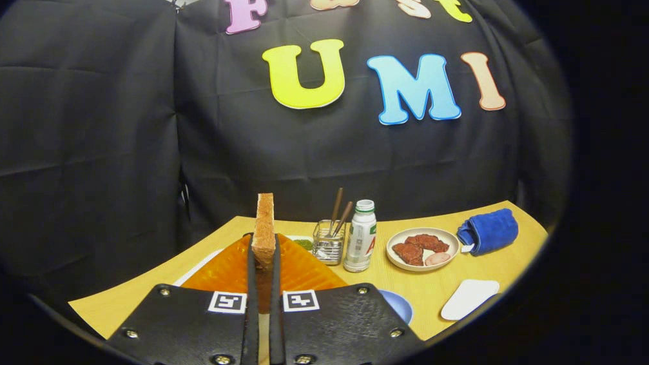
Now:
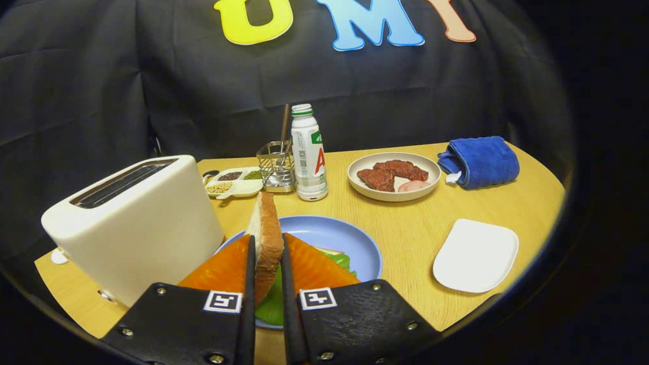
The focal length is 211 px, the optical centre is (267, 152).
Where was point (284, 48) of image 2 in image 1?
[332, 116]
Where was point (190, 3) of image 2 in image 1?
[236, 46]
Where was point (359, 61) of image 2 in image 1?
[401, 135]
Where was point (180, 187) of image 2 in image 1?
hidden
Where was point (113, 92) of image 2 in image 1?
[147, 134]
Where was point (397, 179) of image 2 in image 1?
[425, 252]
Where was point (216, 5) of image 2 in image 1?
[265, 55]
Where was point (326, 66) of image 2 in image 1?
[370, 139]
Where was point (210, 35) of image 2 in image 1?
[257, 90]
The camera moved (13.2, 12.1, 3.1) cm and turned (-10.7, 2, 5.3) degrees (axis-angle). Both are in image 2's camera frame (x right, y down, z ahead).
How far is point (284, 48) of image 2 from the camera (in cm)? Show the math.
Same point in image 1: (332, 116)
Lens distortion: too large to triangulate
Estimated depth ≈ 66.0 cm
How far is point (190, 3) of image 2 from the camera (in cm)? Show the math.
Same point in image 1: (236, 46)
Lens distortion: too large to triangulate
Estimated depth ≈ 67.9 cm
